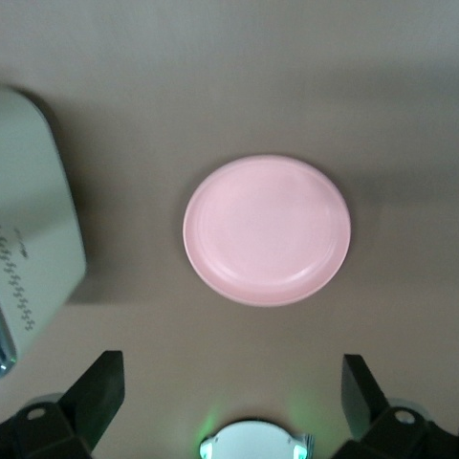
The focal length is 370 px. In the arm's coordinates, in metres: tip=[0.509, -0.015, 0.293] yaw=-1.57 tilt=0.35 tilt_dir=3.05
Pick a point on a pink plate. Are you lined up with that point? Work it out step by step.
Pink plate: pixel (266, 233)
Spot straight below the gripper: (254, 181)
Error right in the picture ≈ 0.012 m
Error up in the picture ≈ -0.068 m
Picture right, in the arm's axes = (cos(yaw), sin(yaw)) = (cos(-1.57), sin(-1.57)) = (0.001, -1.000)
Picture up, in the arm's axes = (-sin(yaw), cos(yaw)) = (1.000, 0.001)
Move = error right × picture right + error up × picture up = 0.012 × (0.001, -1.000) + (-0.068) × (1.000, 0.001) = (-0.068, -0.012) m
Goal = tip + move = (0.509, -0.015) + (-0.068, -0.012) = (0.441, -0.027) m
Distance to move = √((-0.068)² + (-0.012)²) = 0.069 m
Lined up (within 0.02 m)? 0.069 ≥ 0.02, so no
